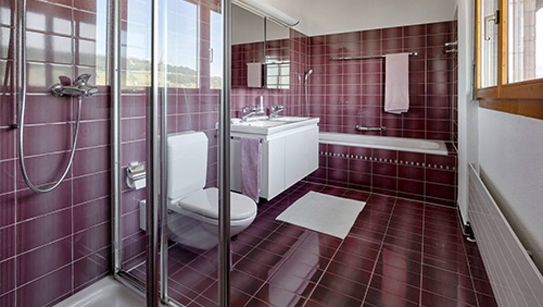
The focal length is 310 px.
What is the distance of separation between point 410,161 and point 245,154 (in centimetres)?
183

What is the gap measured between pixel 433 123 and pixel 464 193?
1379mm

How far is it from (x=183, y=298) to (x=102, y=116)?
101 centimetres

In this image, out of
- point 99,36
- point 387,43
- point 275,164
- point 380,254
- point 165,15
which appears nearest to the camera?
point 165,15

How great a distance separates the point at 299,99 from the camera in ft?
14.2

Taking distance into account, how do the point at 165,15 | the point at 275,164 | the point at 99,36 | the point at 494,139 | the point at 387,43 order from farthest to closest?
the point at 387,43
the point at 275,164
the point at 494,139
the point at 99,36
the point at 165,15

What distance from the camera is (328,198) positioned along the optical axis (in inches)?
136

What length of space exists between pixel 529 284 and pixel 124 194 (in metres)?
1.81

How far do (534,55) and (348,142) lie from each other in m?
2.58

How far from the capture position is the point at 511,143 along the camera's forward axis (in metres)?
1.51

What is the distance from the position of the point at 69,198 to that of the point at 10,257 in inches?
12.9

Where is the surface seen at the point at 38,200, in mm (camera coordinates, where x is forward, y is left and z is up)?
(1419, 1065, -213)

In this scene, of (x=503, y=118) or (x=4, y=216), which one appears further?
(x=503, y=118)

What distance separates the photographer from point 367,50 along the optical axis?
4.05m

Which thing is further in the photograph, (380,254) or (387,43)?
(387,43)

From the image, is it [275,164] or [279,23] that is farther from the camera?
[279,23]

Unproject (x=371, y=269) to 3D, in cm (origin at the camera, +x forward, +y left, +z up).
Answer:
(203, -65, -75)

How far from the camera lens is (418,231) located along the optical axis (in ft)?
8.54

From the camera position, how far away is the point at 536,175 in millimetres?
1175

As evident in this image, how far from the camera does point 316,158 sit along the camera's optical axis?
3744mm

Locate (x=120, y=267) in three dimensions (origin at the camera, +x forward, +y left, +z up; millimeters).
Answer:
(1744, 850, -641)

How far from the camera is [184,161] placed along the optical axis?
4.08 ft

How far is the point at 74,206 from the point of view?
61.3 inches
